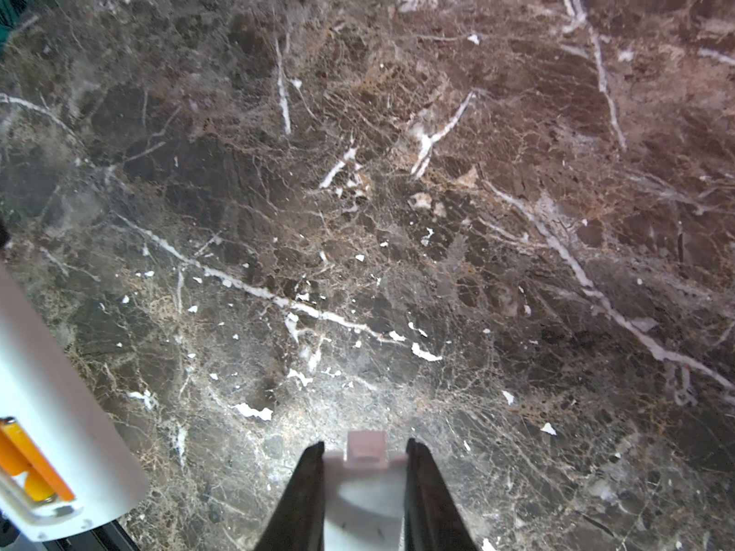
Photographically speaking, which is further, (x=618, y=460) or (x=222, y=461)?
(x=222, y=461)

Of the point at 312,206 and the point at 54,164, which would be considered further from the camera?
the point at 54,164

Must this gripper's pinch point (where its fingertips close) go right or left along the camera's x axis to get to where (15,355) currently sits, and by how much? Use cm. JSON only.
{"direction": "left", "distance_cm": 12.5}

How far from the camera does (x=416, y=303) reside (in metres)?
0.219

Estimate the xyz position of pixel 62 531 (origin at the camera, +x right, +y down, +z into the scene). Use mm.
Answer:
(-134, 105, 129)

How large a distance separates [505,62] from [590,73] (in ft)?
0.183

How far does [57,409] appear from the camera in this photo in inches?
4.61

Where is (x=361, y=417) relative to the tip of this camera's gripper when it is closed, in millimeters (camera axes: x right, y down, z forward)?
(-2, 41, 123)

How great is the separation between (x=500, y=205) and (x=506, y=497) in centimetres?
17.8

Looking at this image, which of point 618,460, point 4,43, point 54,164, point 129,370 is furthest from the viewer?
point 4,43

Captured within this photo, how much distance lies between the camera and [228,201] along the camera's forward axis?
261 mm

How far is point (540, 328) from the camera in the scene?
0.663ft

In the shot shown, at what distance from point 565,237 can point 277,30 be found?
0.283 m

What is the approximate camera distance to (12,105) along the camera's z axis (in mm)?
330

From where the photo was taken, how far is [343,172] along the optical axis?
0.244 metres

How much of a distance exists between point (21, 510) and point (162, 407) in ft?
0.397

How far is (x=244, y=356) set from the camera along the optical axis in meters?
0.238

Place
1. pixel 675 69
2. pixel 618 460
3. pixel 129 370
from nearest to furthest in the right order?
pixel 618 460 < pixel 675 69 < pixel 129 370

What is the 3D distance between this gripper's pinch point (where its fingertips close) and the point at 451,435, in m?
0.132

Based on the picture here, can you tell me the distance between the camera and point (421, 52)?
0.246 m

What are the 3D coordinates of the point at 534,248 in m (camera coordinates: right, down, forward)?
(0.112, -0.017, 0.210)

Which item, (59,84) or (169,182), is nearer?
(169,182)

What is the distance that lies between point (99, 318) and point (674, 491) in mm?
433

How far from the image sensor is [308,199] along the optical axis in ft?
0.810

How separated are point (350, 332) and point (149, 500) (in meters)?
0.206

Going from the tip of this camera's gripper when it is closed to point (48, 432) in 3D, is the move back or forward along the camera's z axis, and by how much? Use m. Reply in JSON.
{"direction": "forward", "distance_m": 0.023}

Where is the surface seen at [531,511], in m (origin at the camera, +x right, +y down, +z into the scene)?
(0.101, 0.137, 0.188)
